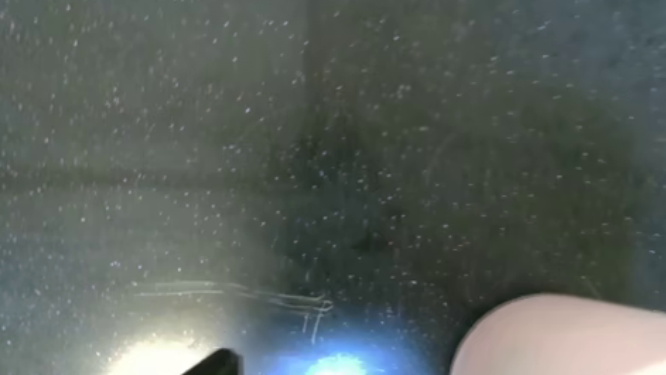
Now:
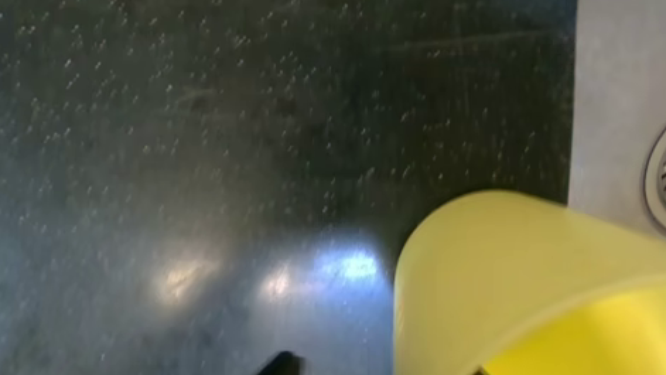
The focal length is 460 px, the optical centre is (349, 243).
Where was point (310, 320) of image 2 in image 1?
out of view
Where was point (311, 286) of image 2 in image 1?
out of view
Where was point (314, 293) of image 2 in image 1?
out of view
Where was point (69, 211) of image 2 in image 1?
out of view
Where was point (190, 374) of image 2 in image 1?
out of view
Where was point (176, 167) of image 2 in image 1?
out of view
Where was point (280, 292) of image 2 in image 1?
out of view
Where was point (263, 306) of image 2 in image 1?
out of view
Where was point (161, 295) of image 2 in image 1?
out of view
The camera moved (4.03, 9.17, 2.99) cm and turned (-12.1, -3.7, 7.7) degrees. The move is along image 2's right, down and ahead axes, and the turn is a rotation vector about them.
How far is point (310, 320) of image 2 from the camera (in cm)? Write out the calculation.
Same point in image 1: out of view, so can't triangulate
Depth ≈ 15.0 cm
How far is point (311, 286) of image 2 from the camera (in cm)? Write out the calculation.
Same point in image 1: out of view, so can't triangulate
Depth ≈ 14.6 cm
